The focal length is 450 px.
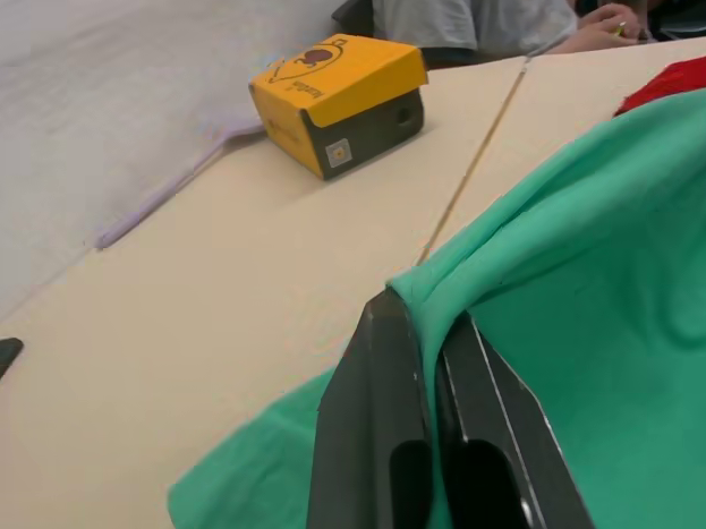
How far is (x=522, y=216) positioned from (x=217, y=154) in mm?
613

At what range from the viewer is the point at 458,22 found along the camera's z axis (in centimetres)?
79.5

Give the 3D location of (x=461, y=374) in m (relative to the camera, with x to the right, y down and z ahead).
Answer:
(0.016, 0.016, 0.065)

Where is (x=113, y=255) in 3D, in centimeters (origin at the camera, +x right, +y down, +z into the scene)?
(-25.8, -1.0, 47.8)

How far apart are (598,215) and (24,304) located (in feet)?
1.791

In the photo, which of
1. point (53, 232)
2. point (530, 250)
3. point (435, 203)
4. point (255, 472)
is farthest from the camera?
point (53, 232)

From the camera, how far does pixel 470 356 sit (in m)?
0.068

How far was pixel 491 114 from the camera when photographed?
435 mm

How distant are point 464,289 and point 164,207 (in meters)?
0.524

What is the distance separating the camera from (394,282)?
3.36 inches

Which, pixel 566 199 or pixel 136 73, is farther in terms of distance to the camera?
pixel 136 73

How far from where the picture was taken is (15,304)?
18.35 inches

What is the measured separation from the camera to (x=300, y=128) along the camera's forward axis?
0.395 meters

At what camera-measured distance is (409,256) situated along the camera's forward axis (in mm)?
300

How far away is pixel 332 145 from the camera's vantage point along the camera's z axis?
0.400 m

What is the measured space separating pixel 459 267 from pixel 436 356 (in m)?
0.019

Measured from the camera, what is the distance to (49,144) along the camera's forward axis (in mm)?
504

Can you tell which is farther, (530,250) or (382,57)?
(382,57)

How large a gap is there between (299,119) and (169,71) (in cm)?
31.8

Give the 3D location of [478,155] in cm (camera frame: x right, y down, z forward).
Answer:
(10.8, -9.3, 38.1)

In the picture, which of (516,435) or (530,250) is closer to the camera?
(516,435)

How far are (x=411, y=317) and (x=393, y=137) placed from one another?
1.226 ft

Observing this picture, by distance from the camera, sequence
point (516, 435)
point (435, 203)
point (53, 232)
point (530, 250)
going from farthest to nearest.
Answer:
point (53, 232) → point (435, 203) → point (530, 250) → point (516, 435)
